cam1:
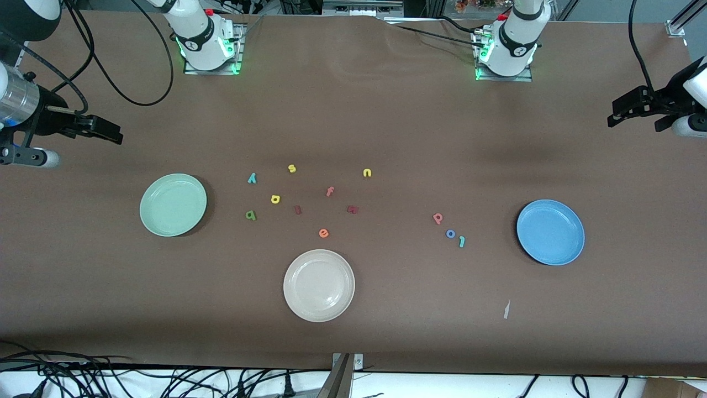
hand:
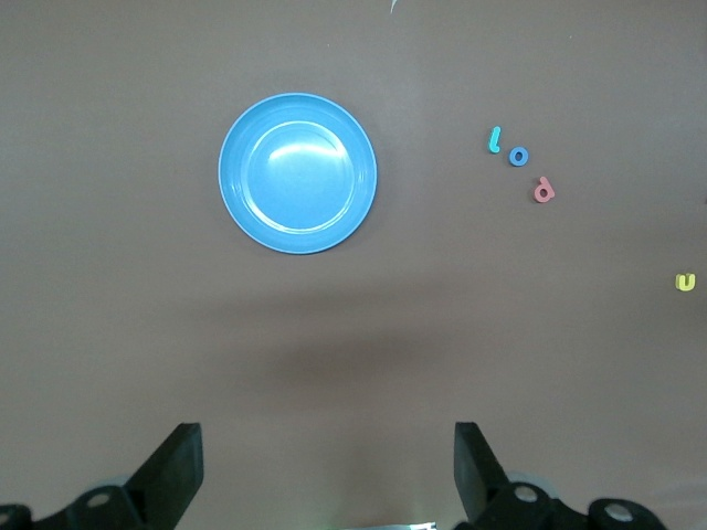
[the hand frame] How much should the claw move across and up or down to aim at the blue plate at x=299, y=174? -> left 66 mm / up 152 mm
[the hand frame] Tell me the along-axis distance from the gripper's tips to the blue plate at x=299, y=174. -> 405 mm
